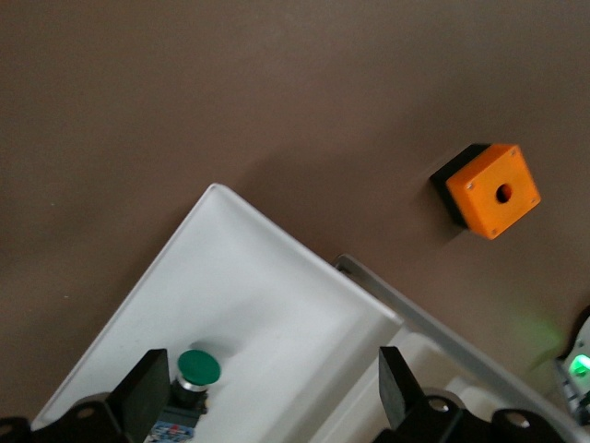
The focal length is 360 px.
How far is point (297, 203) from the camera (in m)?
0.397
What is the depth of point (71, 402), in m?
0.308
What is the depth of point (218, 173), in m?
0.369
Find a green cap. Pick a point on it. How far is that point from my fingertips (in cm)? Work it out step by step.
Where the fingertips would meet: pixel (273, 353), depth ≈ 16.4 cm
Green cap: pixel (199, 368), depth ≈ 29.9 cm
Ahead = object depth - fingertip depth = 29.9 - 16.4 = 13.5 cm
Right of the fingertips ≈ -7.1 cm
Down from the fingertips ≈ 6.3 cm
Distance = √(ahead² + right² + down²) = √(13.5² + (-7.1)² + 6.3²) = 16.5 cm
